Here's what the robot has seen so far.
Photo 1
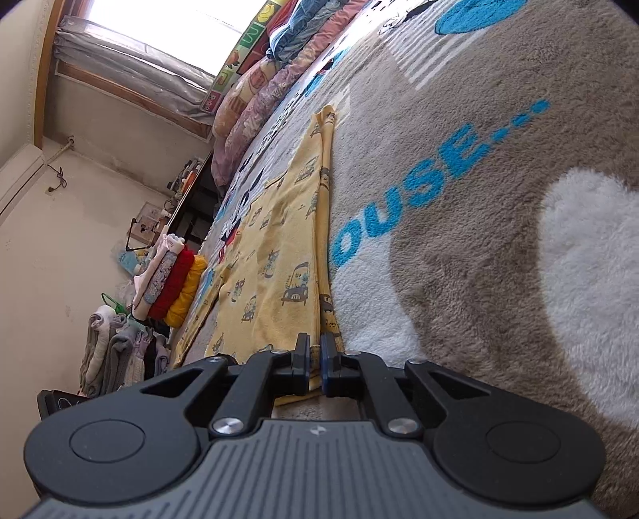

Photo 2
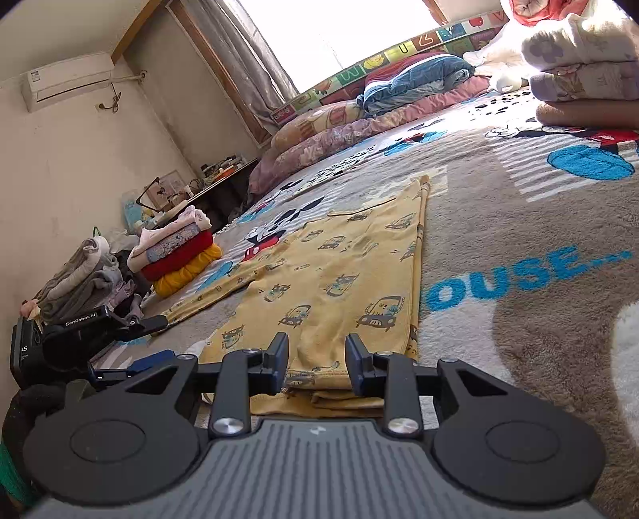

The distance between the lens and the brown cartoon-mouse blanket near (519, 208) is 21.1 centimetres.
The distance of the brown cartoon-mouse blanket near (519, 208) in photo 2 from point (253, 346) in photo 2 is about 26.9 centimetres.
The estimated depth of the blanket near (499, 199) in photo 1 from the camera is 9.7 centimetres.
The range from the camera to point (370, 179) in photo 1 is 18.9 centimetres.
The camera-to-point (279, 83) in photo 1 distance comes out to 114.1 centimetres.
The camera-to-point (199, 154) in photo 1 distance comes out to 202.0 centimetres.
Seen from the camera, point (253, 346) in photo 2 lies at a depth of 25.9 centimetres.
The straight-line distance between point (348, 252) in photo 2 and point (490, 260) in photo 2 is 15.1 centimetres.
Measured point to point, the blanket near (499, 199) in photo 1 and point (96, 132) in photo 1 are 278.2 centimetres apart.
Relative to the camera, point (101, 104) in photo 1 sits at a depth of 159.2 centimetres.
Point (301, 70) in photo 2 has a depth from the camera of 160.9 centimetres.
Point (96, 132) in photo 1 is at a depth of 178.4 centimetres.
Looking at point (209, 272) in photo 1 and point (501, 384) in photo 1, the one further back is point (209, 272) in photo 1.
